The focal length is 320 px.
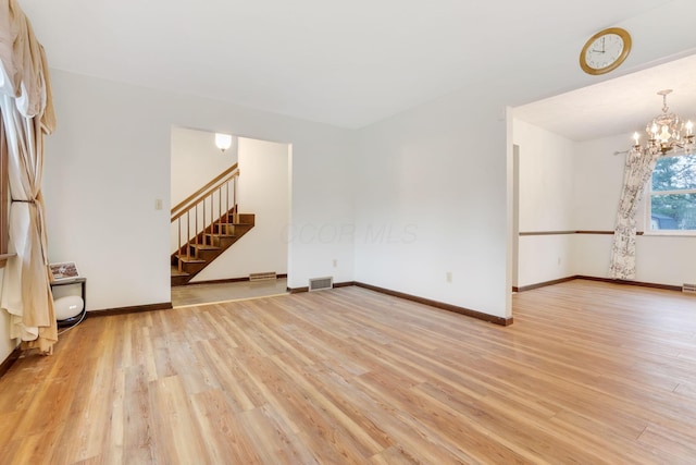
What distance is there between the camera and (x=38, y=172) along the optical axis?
245 centimetres

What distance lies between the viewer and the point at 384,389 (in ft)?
6.28

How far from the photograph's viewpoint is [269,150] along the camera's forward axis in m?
6.09

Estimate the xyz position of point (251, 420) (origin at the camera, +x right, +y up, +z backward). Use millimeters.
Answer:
(-481, -940, -1590)

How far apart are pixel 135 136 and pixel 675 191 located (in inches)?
302

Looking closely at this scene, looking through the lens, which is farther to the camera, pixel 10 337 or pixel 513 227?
pixel 513 227

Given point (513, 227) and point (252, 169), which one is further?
point (252, 169)

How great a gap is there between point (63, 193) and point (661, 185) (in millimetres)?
8165

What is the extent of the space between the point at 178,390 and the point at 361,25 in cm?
279

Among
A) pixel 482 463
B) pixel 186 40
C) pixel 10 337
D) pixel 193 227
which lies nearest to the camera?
pixel 482 463

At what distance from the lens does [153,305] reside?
360cm

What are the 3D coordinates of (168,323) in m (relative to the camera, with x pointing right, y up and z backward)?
(-1.78, -0.90, -3.14)

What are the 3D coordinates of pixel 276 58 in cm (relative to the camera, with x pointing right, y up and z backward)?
(-65, 159, -291)

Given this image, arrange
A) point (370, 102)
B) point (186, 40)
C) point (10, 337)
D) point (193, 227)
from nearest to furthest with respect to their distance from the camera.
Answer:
1. point (10, 337)
2. point (186, 40)
3. point (370, 102)
4. point (193, 227)

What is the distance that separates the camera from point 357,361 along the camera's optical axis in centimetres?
232

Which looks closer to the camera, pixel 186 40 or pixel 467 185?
pixel 186 40

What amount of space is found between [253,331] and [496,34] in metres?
3.25

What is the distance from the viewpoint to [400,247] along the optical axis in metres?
4.40

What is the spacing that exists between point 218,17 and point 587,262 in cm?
677

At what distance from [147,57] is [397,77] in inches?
93.6

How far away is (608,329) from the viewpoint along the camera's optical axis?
3.05m

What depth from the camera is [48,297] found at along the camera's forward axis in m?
2.33

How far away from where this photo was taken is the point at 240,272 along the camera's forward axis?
18.7 feet
